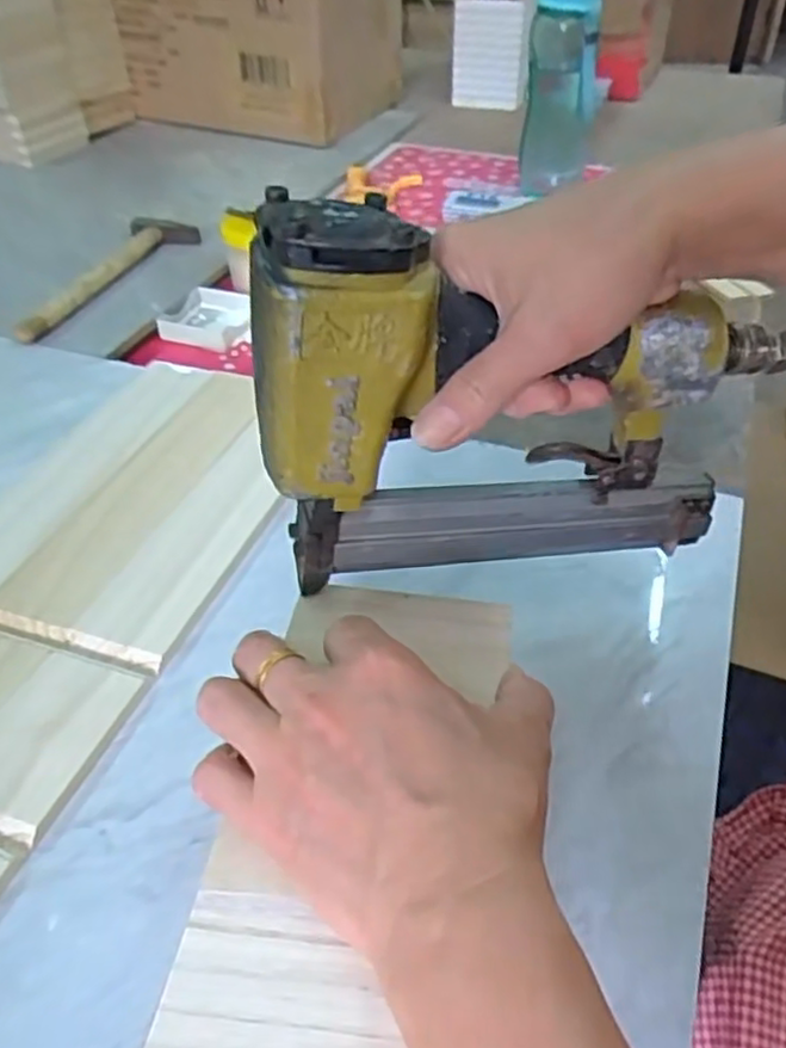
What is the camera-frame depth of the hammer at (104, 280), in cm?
74.9
